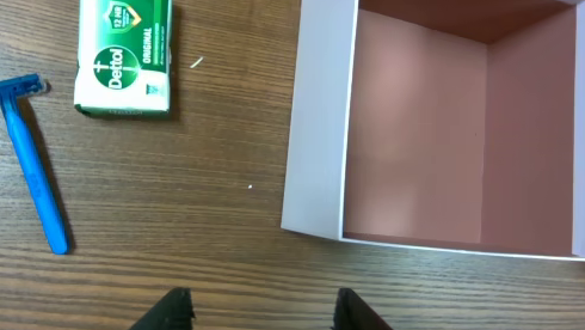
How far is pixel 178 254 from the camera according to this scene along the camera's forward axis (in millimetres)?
262

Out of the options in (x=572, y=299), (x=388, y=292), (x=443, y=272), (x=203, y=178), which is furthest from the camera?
(x=572, y=299)

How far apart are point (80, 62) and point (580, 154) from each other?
0.34 m

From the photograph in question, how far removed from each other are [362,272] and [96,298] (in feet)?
0.64

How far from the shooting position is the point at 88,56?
0.751 feet

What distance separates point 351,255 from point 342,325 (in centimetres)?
22.8

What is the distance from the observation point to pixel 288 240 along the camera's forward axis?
0.955ft

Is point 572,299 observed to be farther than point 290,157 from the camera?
Yes

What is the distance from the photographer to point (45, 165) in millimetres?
238

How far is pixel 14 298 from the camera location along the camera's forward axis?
0.739 ft

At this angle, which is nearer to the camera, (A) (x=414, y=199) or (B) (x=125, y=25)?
(B) (x=125, y=25)

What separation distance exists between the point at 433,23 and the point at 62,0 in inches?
11.55

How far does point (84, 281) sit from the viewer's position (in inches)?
9.44

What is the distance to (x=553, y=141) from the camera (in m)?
0.30

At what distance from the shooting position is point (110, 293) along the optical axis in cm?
24.5

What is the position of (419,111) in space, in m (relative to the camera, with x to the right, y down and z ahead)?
(0.109, -0.046, 0.343)

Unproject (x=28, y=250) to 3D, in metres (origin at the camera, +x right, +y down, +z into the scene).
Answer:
(-0.166, 0.054, 0.230)

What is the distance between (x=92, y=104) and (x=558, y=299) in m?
0.43

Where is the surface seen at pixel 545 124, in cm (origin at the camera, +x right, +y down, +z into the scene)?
(19.5, -3.1, 31.3)

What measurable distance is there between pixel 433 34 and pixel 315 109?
170mm

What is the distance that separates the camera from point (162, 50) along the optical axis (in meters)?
0.24

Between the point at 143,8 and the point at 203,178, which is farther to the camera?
the point at 203,178

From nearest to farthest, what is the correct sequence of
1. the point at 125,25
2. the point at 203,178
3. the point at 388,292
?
the point at 125,25
the point at 203,178
the point at 388,292
